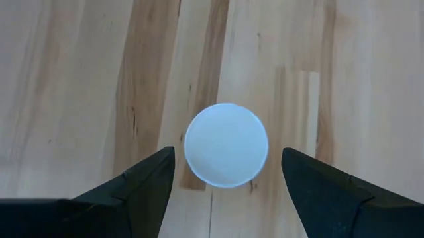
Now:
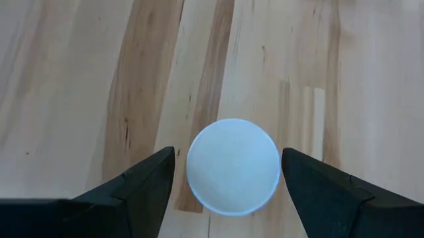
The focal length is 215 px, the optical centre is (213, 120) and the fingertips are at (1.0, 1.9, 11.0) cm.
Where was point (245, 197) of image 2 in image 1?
[237, 173]
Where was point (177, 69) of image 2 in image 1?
[177, 59]
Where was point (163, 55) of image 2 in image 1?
[164, 47]
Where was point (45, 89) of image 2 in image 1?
[59, 86]
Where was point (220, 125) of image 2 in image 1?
[215, 110]
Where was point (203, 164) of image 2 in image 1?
[199, 145]
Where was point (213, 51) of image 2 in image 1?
[211, 39]
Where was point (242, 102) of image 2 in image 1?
[239, 88]
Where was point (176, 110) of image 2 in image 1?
[178, 98]
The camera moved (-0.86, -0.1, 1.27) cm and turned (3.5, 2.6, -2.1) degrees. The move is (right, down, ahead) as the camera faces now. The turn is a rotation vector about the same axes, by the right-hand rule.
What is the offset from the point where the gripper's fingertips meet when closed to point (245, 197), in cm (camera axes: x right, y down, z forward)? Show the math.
Match in image 1: (237, 173)
Lens distortion: small
With the camera's turn undone = (237, 173) rotated by (-3.5, -2.6, 2.1) degrees = (225, 188)
Shift in x = 225 - 245 = -20 px
Pixels from centre = 225 - 213 = 12 px
Depth = (focal length * move right - pixels from centre * move ahead) / shift = (215 * (-0.86) - 12 * 1.27) / (-20) = (-184.9 - 15.24) / (-20) = -200.14 / (-20) = 10.0 cm
Right of the camera = (x - centre x) * depth / focal length = (245 - 213) * 10.0 / 215 = 1.5 cm
Down from the camera = (y - centre y) * depth / focal length = (197 - 120) * 10.0 / 215 = 3.6 cm
From the fingertips = (right, down, depth) - fingertips = (1.5, 3.6, 10.0) - (1.0, 1.9, 11.0) = (0.5, 1.7, -1.0) cm
Between the fingers? maybe
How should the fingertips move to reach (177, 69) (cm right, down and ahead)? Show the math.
Match in image 1: (177, 59)
Lens distortion: small
With the camera's turn undone = (177, 59) rotated by (-3.5, -2.6, 2.1) degrees = (170, 71)
Shift in x = 170 - 177 = -7 px, too small to triangulate
Depth by eye: about 17.7 cm
Right of the camera = (x - centre x) * depth / focal length = (177 - 213) * 17.7 / 215 = -3.0 cm
Down from the camera = (y - centre y) * depth / focal length = (69 - 120) * 17.7 / 215 = -4.2 cm
From the fingertips = (right, down, depth) - fingertips = (-3.0, -4.2, 17.7) - (1.0, 1.9, 11.0) = (-4.0, -6.1, 6.7) cm
Between the fingers? no
